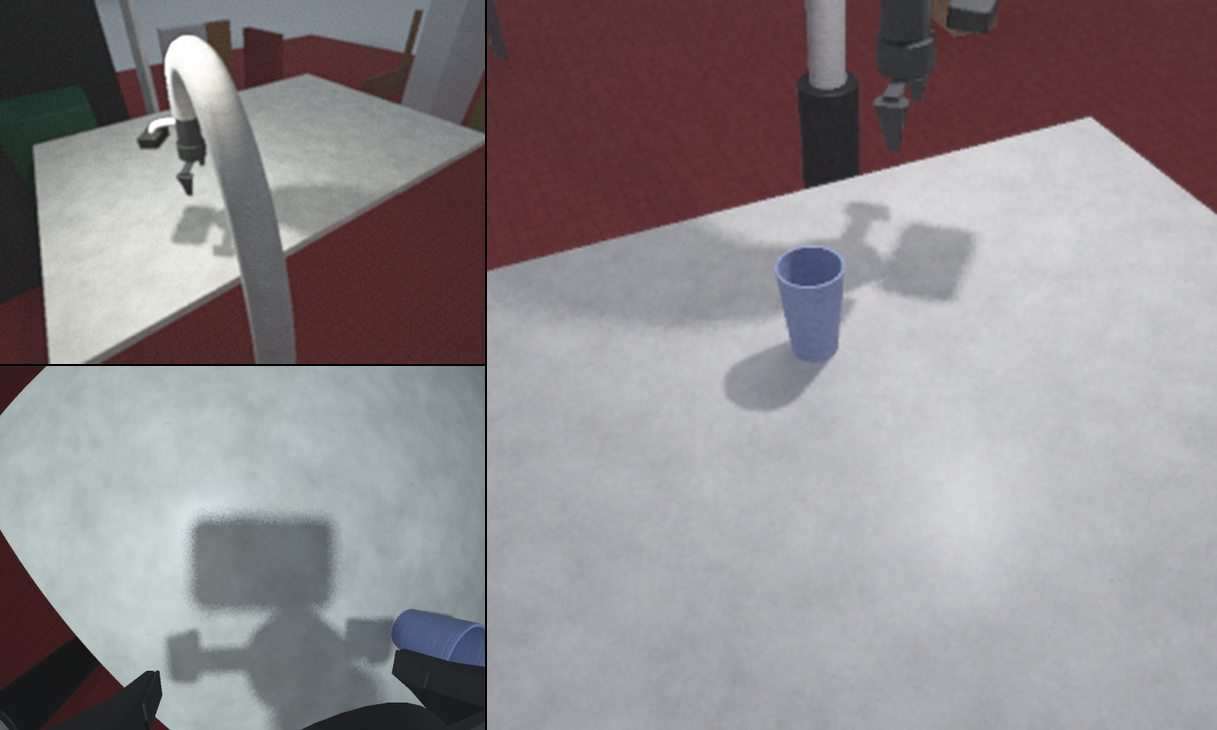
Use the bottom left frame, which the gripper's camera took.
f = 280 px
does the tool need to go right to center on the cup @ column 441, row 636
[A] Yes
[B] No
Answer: [A] Yes
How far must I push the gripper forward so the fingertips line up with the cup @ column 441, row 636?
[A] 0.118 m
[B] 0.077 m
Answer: [B] 0.077 m
